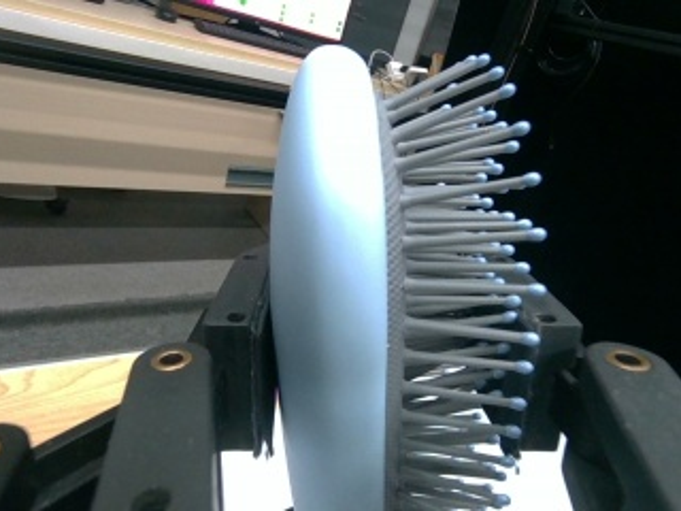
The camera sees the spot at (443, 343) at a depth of 8.7 centimetres.
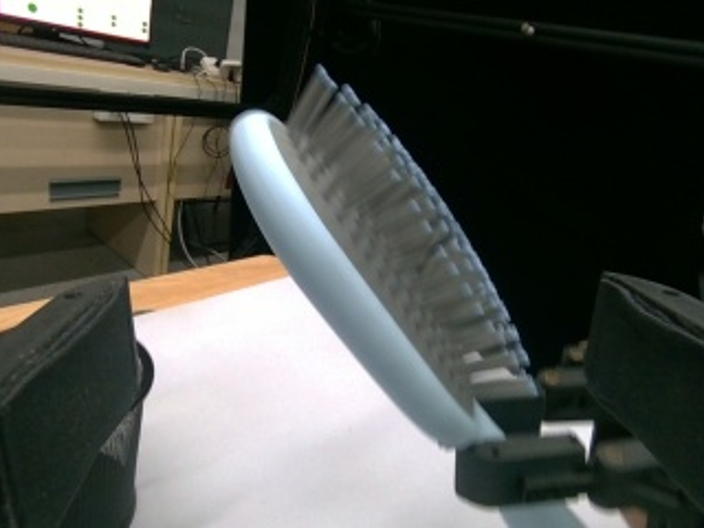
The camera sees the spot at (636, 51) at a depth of 97.5 centimetres.
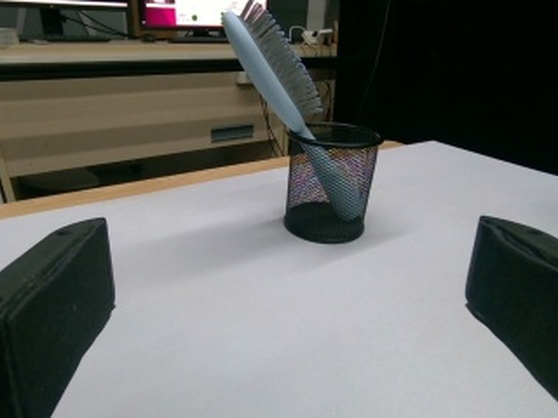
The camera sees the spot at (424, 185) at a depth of 52.1 centimetres.
